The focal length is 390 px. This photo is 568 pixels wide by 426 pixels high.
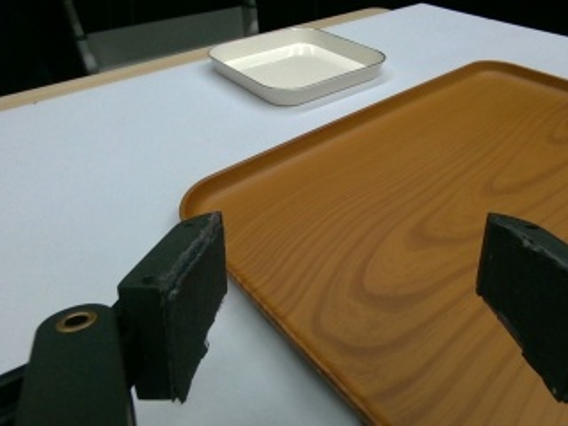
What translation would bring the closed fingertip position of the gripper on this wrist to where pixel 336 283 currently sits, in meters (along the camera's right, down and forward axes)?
(0.007, 0.029, 0.085)

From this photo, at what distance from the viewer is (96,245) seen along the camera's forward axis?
0.774 ft

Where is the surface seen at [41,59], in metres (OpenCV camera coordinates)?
(-0.759, -0.484, 1.281)

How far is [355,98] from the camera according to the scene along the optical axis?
37.0 cm

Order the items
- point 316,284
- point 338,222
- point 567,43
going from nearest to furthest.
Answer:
point 316,284, point 338,222, point 567,43

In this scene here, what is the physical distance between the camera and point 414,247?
212 mm

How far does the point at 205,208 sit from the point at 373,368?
14.1 centimetres

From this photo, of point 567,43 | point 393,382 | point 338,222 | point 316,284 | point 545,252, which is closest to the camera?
point 545,252

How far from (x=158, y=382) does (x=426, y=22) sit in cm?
61.6

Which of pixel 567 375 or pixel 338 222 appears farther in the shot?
pixel 338 222

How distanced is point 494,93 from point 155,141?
317mm

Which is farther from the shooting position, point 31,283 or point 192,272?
point 31,283

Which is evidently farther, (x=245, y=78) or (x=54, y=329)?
(x=245, y=78)

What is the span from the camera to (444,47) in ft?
1.545

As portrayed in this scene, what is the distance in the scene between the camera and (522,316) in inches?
3.00

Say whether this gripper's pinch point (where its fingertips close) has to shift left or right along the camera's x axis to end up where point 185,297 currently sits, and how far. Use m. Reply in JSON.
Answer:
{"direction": "left", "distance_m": 0.039}

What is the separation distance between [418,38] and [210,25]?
1538 mm

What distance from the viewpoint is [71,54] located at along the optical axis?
144.6 centimetres

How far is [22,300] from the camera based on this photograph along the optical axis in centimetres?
20.9

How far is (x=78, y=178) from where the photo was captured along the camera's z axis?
11.32 inches

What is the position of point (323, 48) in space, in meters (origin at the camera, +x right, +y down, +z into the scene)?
(0.049, -0.199, 0.462)

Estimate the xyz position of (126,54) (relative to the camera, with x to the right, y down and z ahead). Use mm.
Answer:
(-636, -648, 1629)

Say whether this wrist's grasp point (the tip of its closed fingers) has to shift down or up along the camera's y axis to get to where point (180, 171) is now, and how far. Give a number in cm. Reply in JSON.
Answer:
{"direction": "up", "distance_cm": 3.8}

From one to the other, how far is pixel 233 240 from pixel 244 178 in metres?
0.058

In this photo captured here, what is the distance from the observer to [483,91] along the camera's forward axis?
14.24 inches

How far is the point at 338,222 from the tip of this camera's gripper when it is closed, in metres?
0.120

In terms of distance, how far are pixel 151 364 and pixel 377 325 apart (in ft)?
0.419
